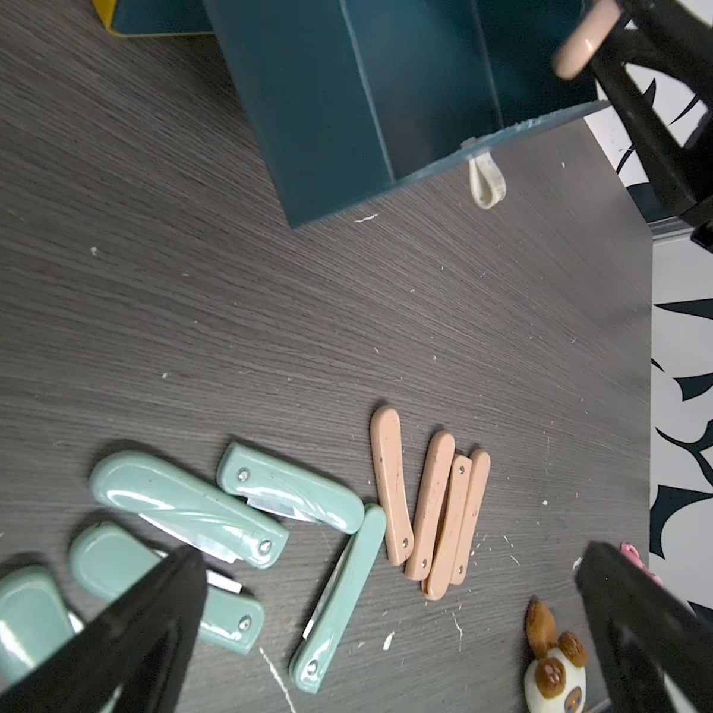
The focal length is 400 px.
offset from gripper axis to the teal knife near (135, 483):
11 centimeters left, 4 centimeters down
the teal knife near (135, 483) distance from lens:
17 centimeters
